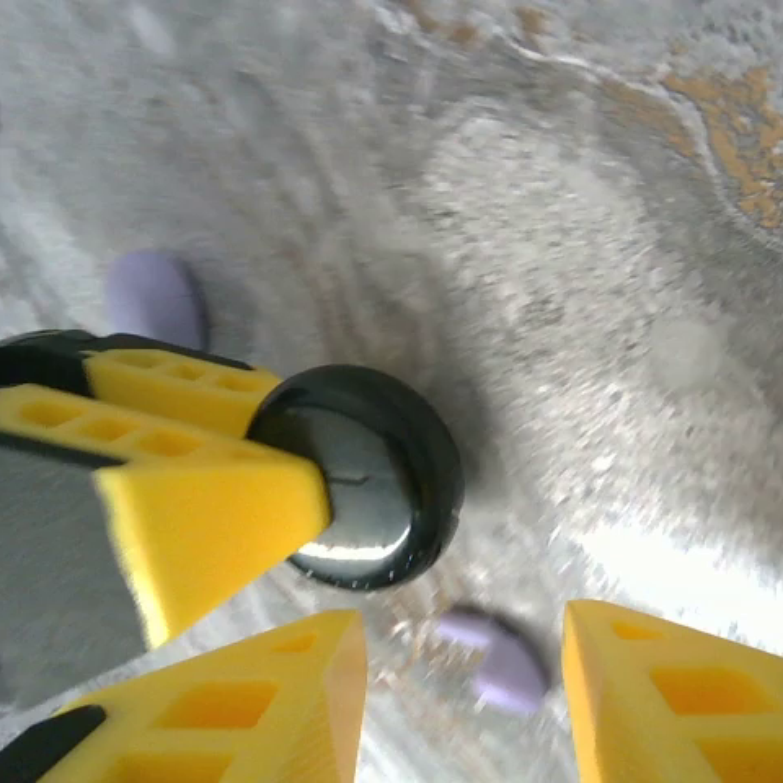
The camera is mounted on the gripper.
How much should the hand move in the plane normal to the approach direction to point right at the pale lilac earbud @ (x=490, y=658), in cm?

right: 0.7; down: 4.1

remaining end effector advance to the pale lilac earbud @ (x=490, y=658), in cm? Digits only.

3.3

